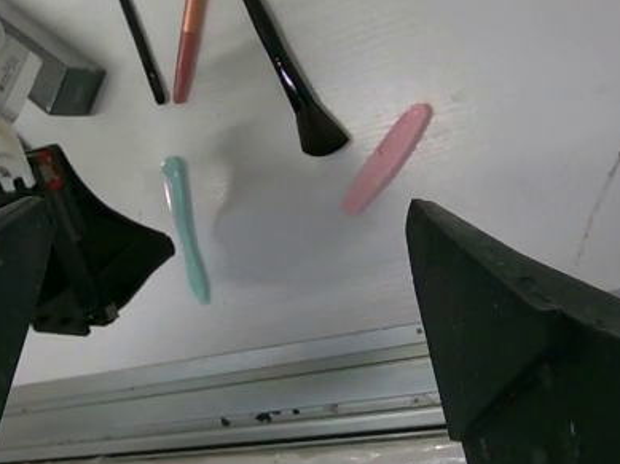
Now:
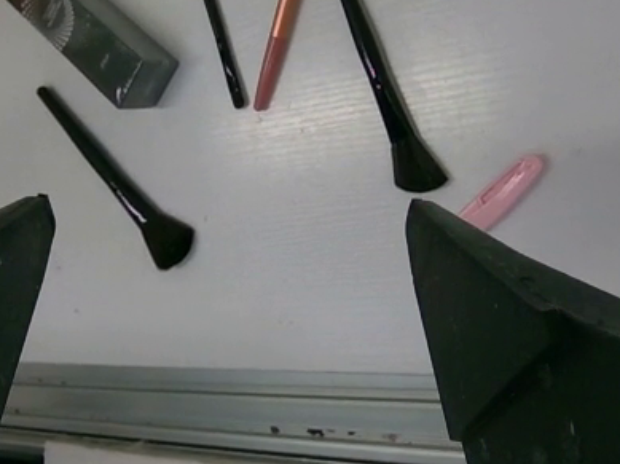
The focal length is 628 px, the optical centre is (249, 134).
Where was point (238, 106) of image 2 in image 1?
[160, 101]
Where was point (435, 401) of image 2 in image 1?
[366, 361]
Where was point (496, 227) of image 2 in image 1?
[397, 177]
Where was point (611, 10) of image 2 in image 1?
out of view
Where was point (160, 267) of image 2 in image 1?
hidden
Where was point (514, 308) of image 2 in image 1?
on the gripper
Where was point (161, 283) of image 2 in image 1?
hidden
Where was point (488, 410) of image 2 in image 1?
on the gripper
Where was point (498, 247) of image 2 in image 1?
on the gripper
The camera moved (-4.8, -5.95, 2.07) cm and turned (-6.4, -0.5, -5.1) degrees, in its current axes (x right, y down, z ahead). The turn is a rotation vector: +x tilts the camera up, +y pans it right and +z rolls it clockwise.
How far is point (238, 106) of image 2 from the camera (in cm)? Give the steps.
Match in image 1: (160, 101)
Lens distortion: small
Without the rotation = (160, 101) rotated by (6.4, 0.5, 5.1) degrees = (171, 22)
Disparity in y = 22 - 106 = -84 px
Pixels from centre = 22 - 134 = -112 px
Depth = (focal length * move down - pixels from centre * move ahead) / disparity = (628 * (-5.95) - (-112) * 2.07) / (-84) = (-3736.6 - (-231.84)) / (-84) = -3504.76 / (-84) = 41.7 cm
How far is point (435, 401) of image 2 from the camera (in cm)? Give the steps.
Match in image 1: (366, 361)
Lens distortion: small
Without the rotation = (366, 361) rotated by (6.4, 0.5, 5.1) degrees = (351, 294)
Disparity in y = 294 - 401 = -107 px
Pixels from centre = 294 - 134 = 160 px
Depth = (focal length * move down - pixels from centre * move ahead) / disparity = (628 * (-5.95) - 160 * 2.07) / (-107) = (-3736.6 - 331.2) / (-107) = -4067.8 / (-107) = 38.0 cm
